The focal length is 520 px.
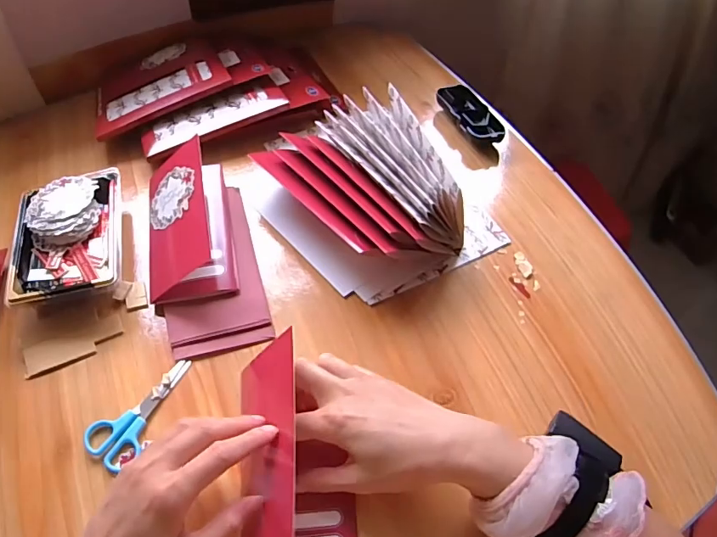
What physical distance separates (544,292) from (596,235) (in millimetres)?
120

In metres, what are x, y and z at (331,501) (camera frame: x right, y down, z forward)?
(-0.013, 0.173, 0.365)

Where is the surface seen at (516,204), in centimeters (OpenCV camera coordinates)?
(18.7, -7.1, 58.7)

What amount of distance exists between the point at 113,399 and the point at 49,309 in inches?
5.23

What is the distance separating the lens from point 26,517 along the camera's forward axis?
0.325m

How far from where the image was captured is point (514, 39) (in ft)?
3.209

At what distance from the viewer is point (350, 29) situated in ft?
2.742

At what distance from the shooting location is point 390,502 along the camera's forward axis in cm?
36.3

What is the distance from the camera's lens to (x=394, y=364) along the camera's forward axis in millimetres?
449

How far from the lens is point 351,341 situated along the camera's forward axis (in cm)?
46.0

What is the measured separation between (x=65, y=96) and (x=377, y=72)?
1.584 feet

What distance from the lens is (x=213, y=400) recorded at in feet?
1.351

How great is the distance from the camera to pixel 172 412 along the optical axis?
400 millimetres

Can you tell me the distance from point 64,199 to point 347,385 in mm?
356

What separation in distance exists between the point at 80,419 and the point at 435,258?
1.200ft

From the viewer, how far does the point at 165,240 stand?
0.516m

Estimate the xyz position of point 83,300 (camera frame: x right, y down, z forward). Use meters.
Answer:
(-0.269, 0.033, 0.462)
